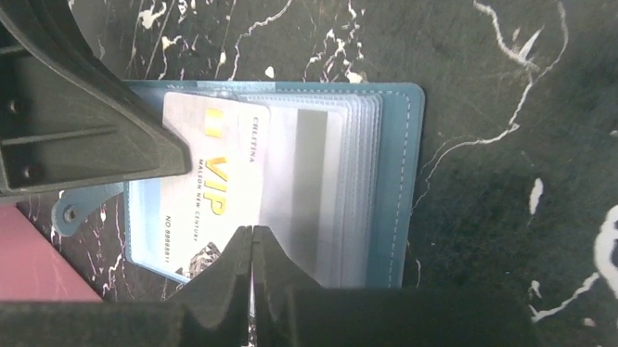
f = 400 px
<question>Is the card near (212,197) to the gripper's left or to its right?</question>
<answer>Left</answer>
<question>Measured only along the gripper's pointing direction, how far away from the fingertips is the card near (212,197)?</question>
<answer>2.5 cm</answer>
